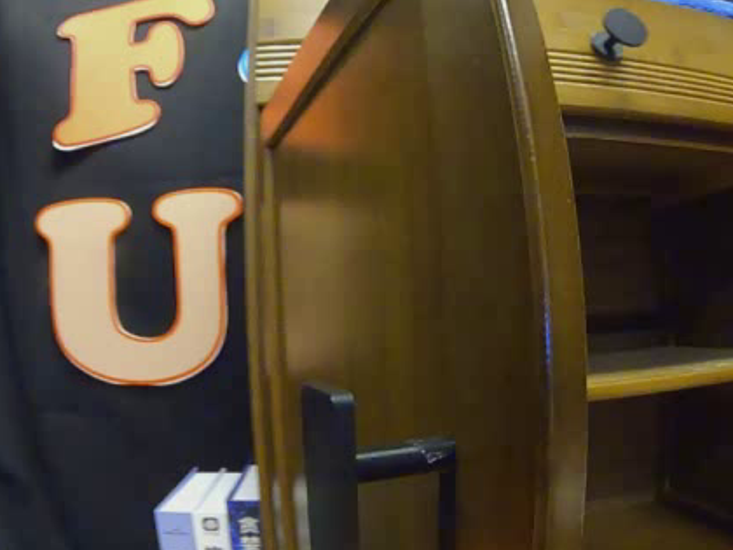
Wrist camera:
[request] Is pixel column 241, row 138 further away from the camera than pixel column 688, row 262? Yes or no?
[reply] yes
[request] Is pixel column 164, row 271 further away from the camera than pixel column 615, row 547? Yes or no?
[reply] yes
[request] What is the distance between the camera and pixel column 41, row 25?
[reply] 826 millimeters
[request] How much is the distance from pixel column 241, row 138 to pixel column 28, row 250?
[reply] 409 millimeters
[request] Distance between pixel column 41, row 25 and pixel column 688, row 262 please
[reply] 1187 millimeters
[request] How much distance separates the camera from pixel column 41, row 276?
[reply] 797 millimeters
